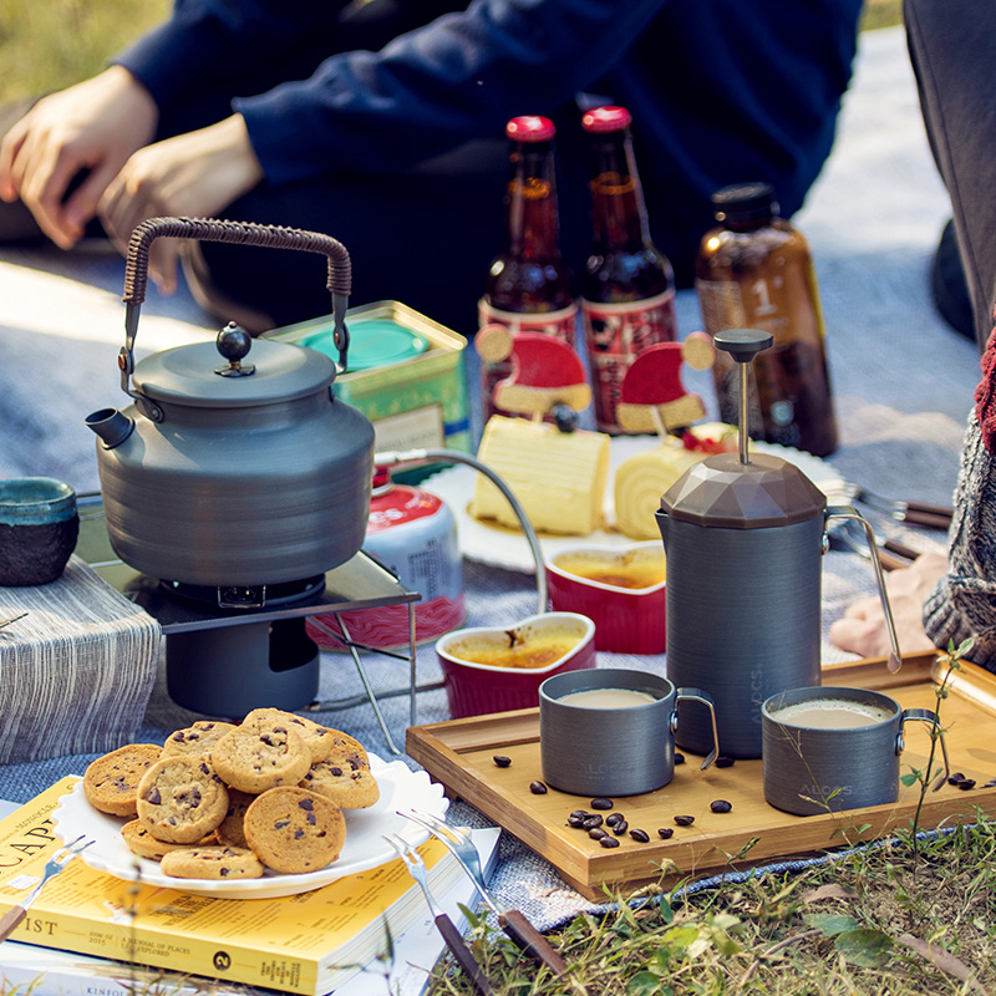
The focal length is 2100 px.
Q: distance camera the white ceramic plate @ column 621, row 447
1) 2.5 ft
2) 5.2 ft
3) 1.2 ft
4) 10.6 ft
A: 2
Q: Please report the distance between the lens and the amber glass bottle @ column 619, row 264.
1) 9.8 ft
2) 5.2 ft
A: 2
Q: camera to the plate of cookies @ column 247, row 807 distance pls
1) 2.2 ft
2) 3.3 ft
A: 2
